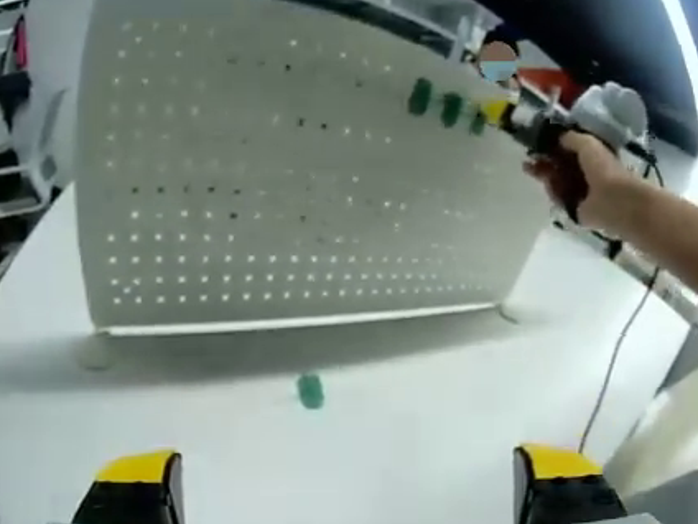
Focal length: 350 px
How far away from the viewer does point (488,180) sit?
I'd estimate 0.474 m.
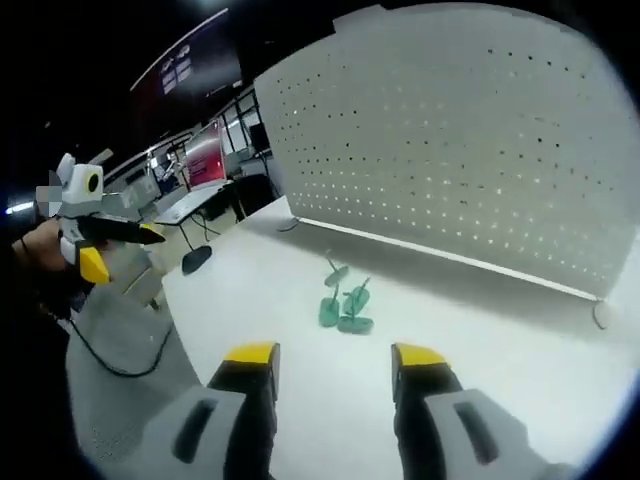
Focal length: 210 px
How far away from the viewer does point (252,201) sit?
I'd estimate 2.560 m.
